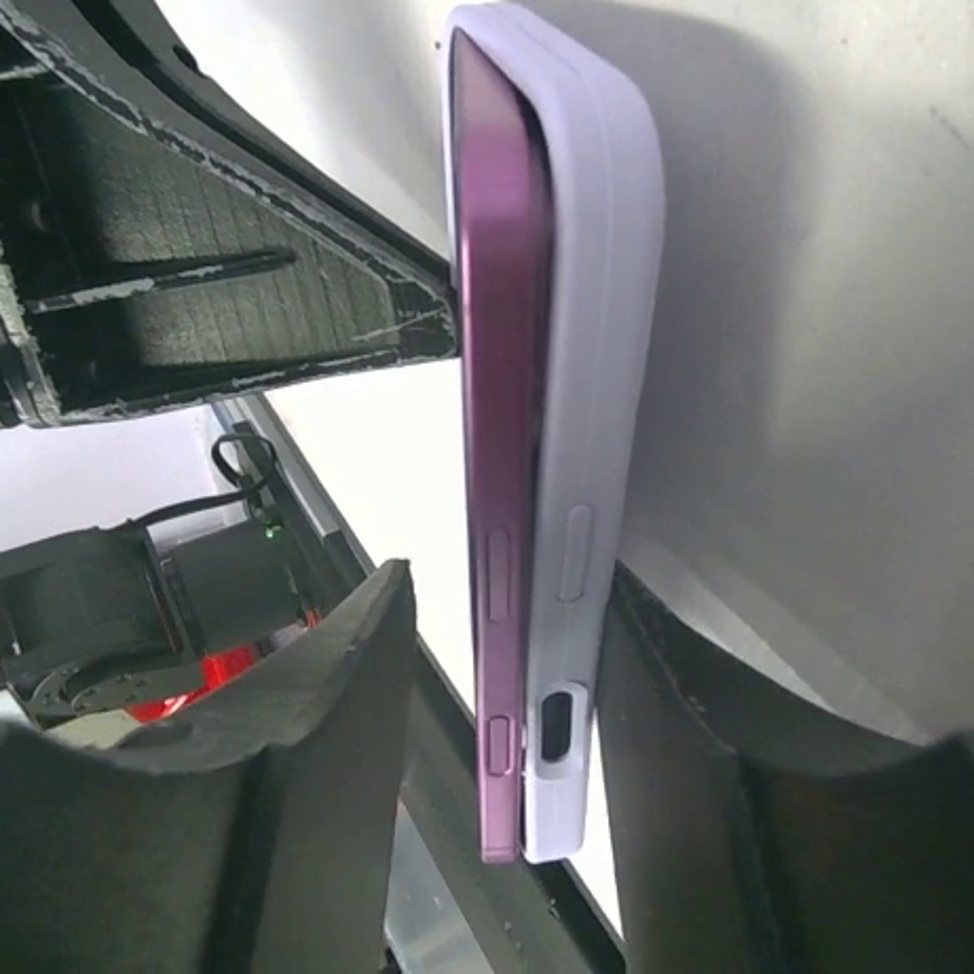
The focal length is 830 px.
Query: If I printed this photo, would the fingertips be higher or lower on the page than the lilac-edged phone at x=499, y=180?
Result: lower
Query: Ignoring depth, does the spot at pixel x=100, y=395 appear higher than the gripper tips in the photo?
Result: yes
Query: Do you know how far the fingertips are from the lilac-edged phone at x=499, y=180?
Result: 8.0cm
